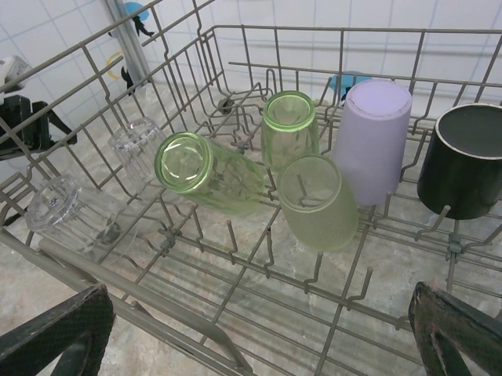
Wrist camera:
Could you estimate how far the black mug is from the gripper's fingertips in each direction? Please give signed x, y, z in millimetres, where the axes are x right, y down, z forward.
194, -60, 185
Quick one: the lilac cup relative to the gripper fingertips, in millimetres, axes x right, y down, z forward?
119, -86, 210
